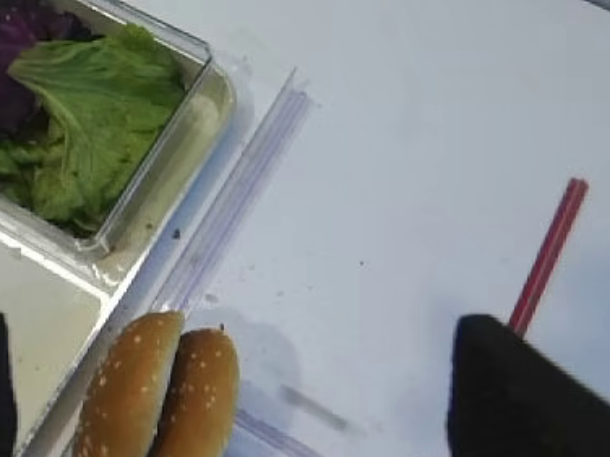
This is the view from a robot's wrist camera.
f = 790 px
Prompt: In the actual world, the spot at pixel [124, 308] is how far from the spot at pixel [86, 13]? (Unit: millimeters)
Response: About 176 millimeters apart.

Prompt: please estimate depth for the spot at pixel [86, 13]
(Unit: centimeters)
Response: Somewhere near 45.5 centimeters.

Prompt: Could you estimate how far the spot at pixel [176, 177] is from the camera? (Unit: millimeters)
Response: Close to 461 millimeters.

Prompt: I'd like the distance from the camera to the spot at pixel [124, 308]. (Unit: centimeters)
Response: It's about 43.6 centimeters away.

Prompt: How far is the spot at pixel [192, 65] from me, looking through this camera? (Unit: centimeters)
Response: 44.6 centimeters, roughly.

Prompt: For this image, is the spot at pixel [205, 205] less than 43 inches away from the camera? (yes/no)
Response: Yes.

